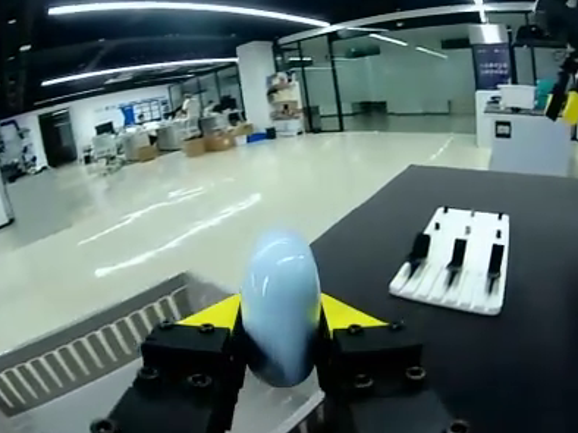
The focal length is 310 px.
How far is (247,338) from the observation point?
0.317ft

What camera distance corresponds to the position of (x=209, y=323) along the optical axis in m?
0.090

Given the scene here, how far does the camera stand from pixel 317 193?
10.073ft

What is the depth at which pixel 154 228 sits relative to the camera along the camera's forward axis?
2.797 metres

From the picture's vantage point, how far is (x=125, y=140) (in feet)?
19.592

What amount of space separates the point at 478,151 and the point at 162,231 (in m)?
3.799

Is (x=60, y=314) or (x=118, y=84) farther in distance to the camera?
(x=118, y=84)

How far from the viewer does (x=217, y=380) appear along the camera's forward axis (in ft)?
0.235

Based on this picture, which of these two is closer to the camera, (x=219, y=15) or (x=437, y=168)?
(x=437, y=168)

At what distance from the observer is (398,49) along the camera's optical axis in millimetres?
4598

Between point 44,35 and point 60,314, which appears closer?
point 60,314

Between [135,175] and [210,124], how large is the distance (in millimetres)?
2118

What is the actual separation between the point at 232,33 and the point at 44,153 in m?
4.867

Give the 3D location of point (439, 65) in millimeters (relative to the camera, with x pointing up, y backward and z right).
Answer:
(2453, -4255, 2527)

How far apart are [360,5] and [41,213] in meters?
5.954

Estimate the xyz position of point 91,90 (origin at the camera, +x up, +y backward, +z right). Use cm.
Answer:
(255.3, -519.1, -423.4)

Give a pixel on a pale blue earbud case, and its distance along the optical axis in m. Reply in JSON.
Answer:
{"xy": [280, 323], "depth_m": 0.091}

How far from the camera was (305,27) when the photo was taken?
5.358 m
